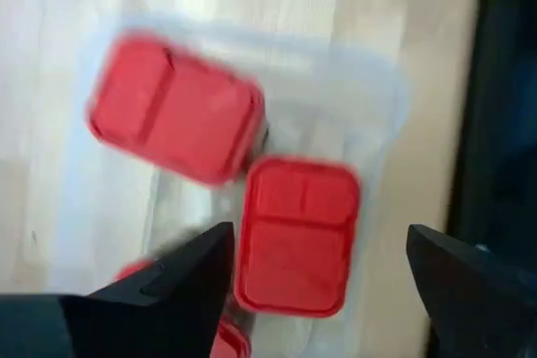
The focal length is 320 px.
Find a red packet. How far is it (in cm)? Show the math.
Pixel: (297, 236)
Edges: (285, 315), (308, 159)
Size in pixels = sqrt((308 - 285)^2 + (315 - 159)^2) = 158 px
Actual size: about 7.0 cm
Distance = focal length * actual size / size in pixels = 320 * 7.0 / 158 = 14.2 cm
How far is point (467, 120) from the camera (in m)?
0.232
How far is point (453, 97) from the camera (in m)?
0.230
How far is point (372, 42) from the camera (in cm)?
22.4
